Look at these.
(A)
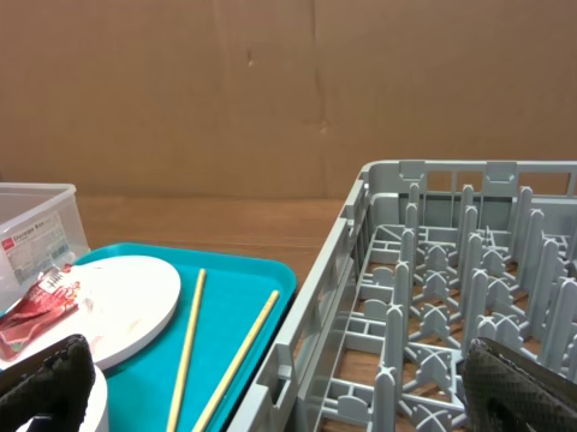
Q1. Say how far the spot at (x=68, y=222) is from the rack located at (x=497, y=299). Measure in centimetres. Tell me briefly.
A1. The distance is about 49.3 cm.

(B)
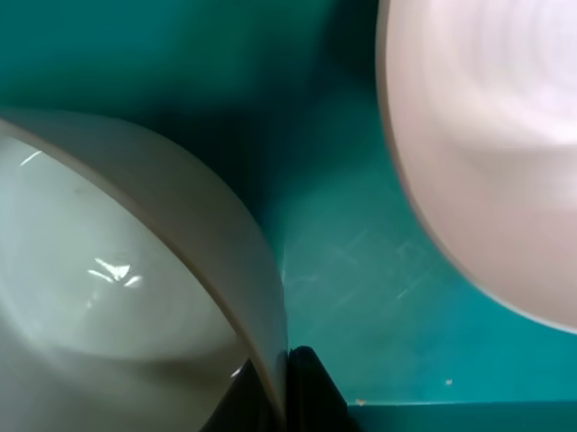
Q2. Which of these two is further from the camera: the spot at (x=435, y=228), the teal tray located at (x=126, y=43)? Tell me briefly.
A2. Farther: the teal tray located at (x=126, y=43)

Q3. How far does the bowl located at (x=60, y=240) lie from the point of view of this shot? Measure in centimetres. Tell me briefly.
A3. The bowl located at (x=60, y=240) sits about 13.1 cm away.

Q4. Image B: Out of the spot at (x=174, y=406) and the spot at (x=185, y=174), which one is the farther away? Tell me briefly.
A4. The spot at (x=174, y=406).

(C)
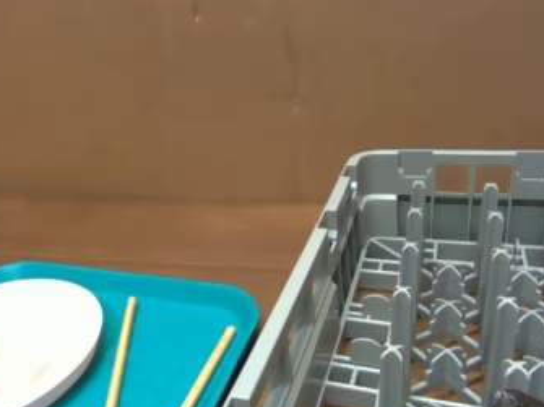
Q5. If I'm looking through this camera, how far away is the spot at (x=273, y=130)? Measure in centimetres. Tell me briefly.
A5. It's 61.2 cm away.

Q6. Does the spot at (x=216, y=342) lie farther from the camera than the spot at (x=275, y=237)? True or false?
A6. false

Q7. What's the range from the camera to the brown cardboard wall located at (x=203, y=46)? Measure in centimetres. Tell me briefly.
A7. 59.3 cm or so.

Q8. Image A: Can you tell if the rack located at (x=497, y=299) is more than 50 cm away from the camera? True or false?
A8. false

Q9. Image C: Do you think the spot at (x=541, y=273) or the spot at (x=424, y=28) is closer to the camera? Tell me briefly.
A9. The spot at (x=541, y=273) sits closer.

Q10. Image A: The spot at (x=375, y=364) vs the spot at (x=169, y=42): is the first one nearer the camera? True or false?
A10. true

